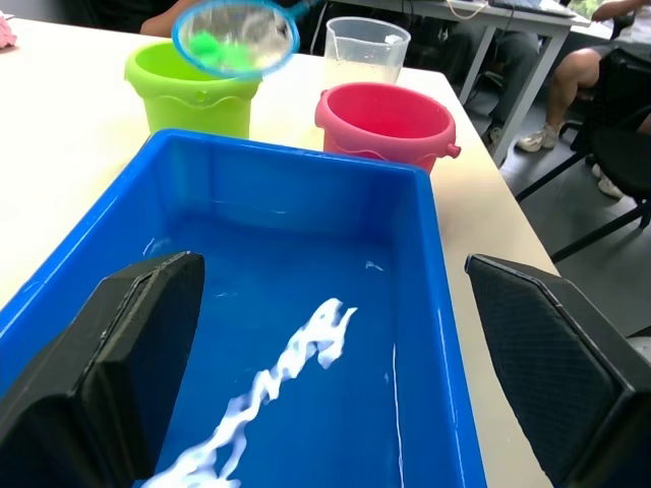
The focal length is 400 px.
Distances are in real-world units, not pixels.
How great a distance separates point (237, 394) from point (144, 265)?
0.455 feet

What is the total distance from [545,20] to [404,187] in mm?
1068

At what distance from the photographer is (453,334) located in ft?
0.551

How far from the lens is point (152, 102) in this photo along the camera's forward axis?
306mm

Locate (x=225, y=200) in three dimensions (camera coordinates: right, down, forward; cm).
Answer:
(-7.0, -3.1, 28.6)

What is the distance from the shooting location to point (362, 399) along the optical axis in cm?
20.5

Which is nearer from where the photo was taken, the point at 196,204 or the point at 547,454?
the point at 547,454

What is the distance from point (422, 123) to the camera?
1.153 ft

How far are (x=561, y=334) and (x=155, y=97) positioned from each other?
0.314 meters

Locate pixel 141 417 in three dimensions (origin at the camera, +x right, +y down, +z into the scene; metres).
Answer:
(-0.028, 0.027, 0.061)

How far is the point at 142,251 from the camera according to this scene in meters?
0.249

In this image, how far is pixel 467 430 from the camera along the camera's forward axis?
5.45 inches

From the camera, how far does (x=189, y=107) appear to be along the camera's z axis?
0.981 ft

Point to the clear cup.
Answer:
(366, 49)

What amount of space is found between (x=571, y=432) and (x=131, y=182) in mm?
225

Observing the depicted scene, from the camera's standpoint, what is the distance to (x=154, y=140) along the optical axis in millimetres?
251

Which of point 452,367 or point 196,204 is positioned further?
point 196,204

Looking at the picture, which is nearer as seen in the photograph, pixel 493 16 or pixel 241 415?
pixel 241 415
